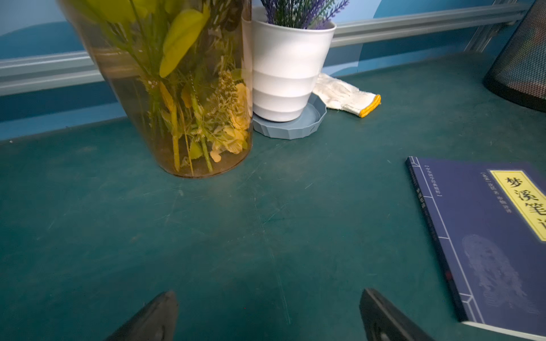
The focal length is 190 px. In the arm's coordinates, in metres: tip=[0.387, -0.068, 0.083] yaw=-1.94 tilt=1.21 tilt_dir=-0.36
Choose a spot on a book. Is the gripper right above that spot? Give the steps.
Book: at (482, 203)
Where the gripper would land: (271, 312)
Gap right in the picture ≈ 0.232 m
Gap up in the picture ≈ 0.094 m
Picture right, in the arm's axes = (cos(yaw), sin(yaw)) = (cos(-1.94), sin(-1.94)) = (-0.361, -0.933)
Picture up, in the arm's axes = (-sin(yaw), cos(yaw)) = (0.933, -0.361)
Move = gap right * picture right + gap up * picture up = 0.232 * (-0.361, -0.933) + 0.094 * (0.933, -0.361) = (0.004, -0.250) m
New position = tip + move = (0.387, -0.068) + (0.004, -0.250) = (0.391, -0.318) m
Distance to move = sqrt(0.004^2 + (-0.250)^2) = 0.250 m
Lined up (within 0.02 m)? 0.250 >= 0.02, so no
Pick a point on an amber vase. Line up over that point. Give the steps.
Amber vase: at (169, 50)
Where the gripper would land: (271, 312)
Gap right in the picture ≈ -0.073 m
Gap up in the picture ≈ 0.130 m
Picture right, in the arm's axes = (cos(yaw), sin(yaw)) = (cos(-1.94), sin(-1.94)) = (-0.361, -0.933)
Picture up, in the arm's axes = (-sin(yaw), cos(yaw)) = (0.933, -0.361)
Move = gap right * picture right + gap up * picture up = -0.073 * (-0.361, -0.933) + 0.130 * (0.933, -0.361) = (0.148, 0.021) m
New position = tip + move = (0.387, -0.068) + (0.148, 0.021) = (0.535, -0.047) m
Distance to move = sqrt(0.148^2 + 0.021^2) = 0.149 m
Lined up before moving (within 0.02 m)? 0.149 >= 0.02, so no
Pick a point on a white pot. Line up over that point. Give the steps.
White pot: at (291, 51)
Where the gripper would land: (271, 312)
Gap right in the picture ≈ 0.024 m
Gap up in the picture ≈ 0.216 m
Picture right, in the arm's axes = (cos(yaw), sin(yaw)) = (cos(-1.94), sin(-1.94)) = (-0.361, -0.933)
Picture up, in the arm's axes = (-sin(yaw), cos(yaw)) = (0.933, -0.361)
Move = gap right * picture right + gap up * picture up = 0.024 * (-0.361, -0.933) + 0.216 * (0.933, -0.361) = (0.193, -0.100) m
New position = tip + move = (0.387, -0.068) + (0.193, -0.100) = (0.580, -0.168) m
Distance to move = sqrt(0.193^2 + (-0.100)^2) = 0.217 m
Lined up before moving (within 0.02 m)? 0.217 >= 0.02, so no
